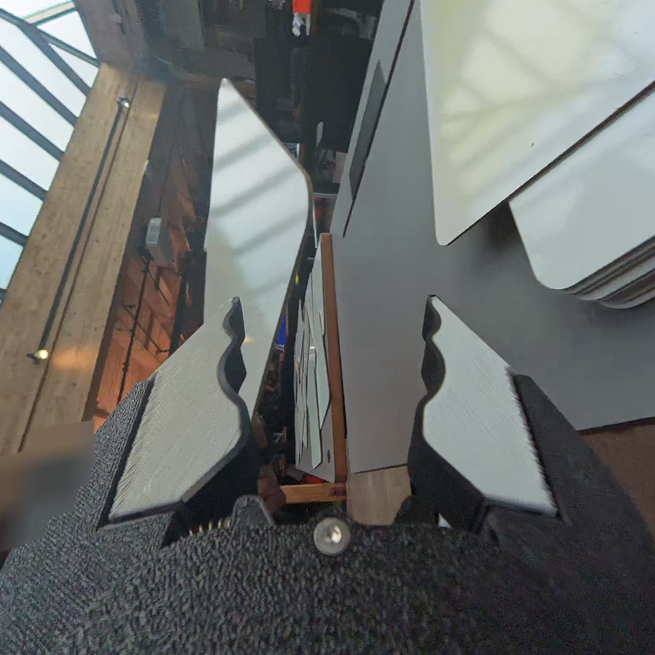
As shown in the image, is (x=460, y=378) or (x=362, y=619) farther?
(x=460, y=378)

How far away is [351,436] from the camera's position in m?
0.753

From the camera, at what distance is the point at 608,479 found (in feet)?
0.204

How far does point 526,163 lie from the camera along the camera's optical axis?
0.666 feet

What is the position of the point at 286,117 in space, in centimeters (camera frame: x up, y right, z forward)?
(103.6, -20.0, 159.9)

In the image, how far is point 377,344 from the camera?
1.907 ft

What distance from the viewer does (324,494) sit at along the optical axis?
1872 millimetres

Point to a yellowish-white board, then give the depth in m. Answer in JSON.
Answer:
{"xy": [533, 71], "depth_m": 0.199}

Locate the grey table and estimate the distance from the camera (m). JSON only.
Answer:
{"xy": [388, 320], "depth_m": 0.529}

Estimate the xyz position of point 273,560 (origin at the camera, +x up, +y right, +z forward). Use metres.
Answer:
(-0.035, -0.008, 0.049)

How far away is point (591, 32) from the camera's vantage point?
162mm

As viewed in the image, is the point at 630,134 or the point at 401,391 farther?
the point at 401,391

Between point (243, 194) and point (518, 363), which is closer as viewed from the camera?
point (243, 194)

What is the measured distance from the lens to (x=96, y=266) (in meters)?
4.324

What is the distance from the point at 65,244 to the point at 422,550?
5.699m

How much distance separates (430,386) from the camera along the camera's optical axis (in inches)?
3.98

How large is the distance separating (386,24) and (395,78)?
0.439ft

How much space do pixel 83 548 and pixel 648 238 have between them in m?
0.210

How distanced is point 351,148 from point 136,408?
867 mm
